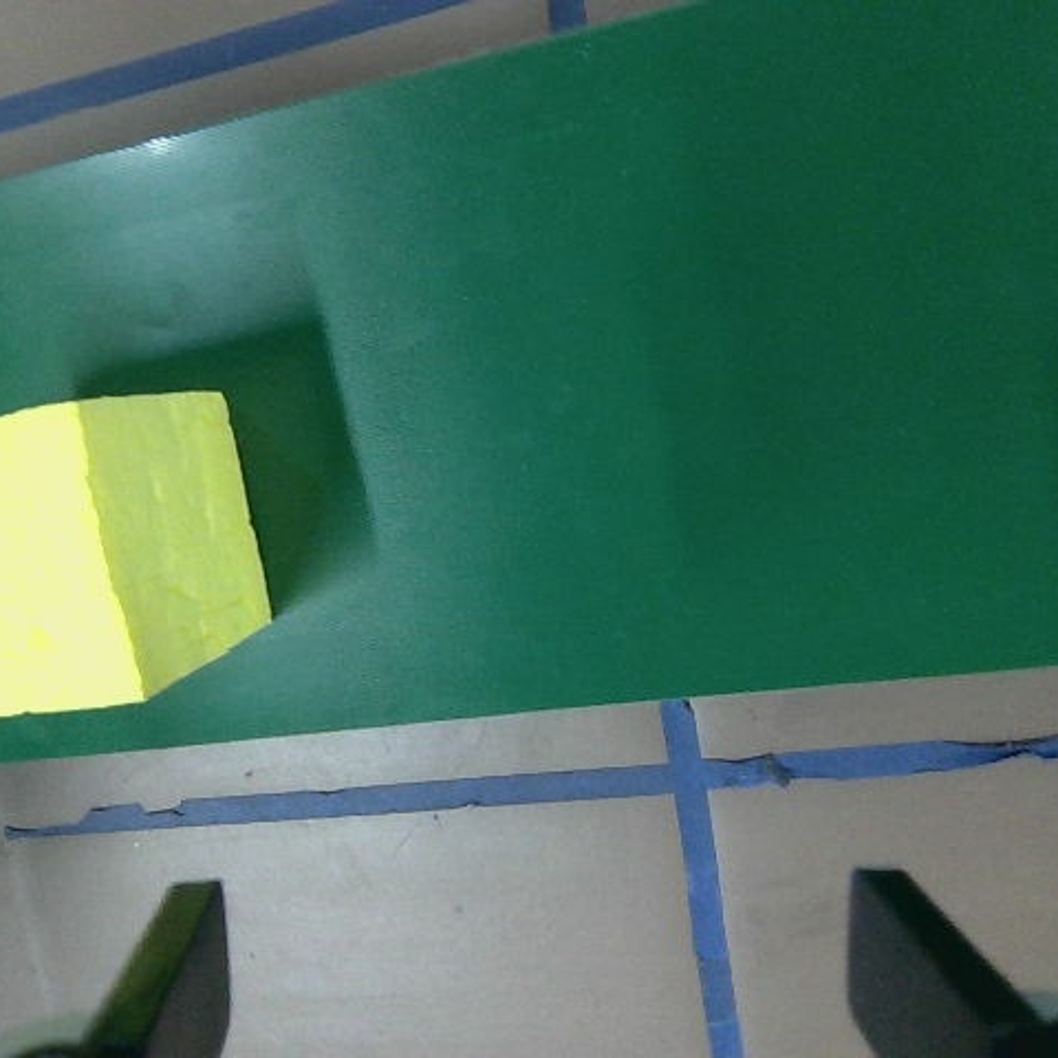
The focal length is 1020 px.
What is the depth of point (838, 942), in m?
0.318
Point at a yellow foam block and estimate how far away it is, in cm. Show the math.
Location: (60, 552)
Opposite edges: (25, 410), (90, 705)
Size in pixels = sqrt((90 - 25)^2 + (705 - 410)^2) = 302 px
Physical size ≈ 5.9 cm
Distance = focal length * physical size / size in pixels = 1020 * 5.9 / 302 = 19.9 cm
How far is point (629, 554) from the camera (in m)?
0.239
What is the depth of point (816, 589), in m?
0.230
